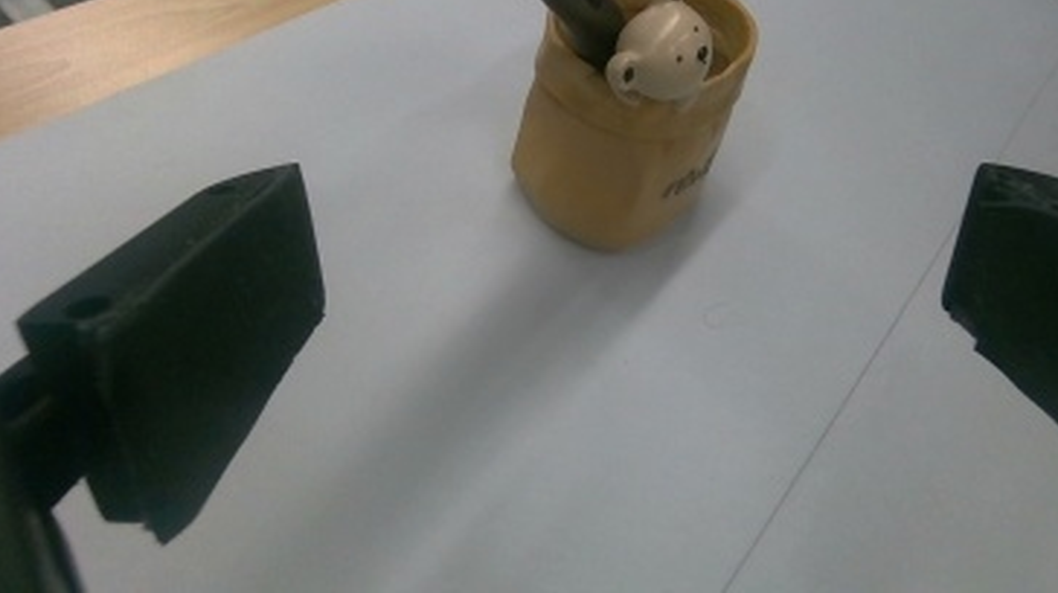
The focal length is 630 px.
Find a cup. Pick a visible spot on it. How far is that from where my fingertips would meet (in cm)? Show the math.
Where the fingertips would meet: pixel (620, 217), depth: about 10.8 cm
Cup: pixel (611, 158), depth: about 21.2 cm
Forward = object depth - fingertip depth = 21.2 - 10.8 = 10.4 cm
Right of the fingertips: about 0.2 cm
Down from the fingertips: about -2.4 cm
Distance = sqrt(forward^2 + right^2 + down^2) = sqrt(10.4^2 + 0.2^2 + (-2.4)^2) = 10.7 cm
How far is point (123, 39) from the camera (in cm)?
30.9
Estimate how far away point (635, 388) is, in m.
0.219
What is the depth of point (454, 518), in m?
0.186
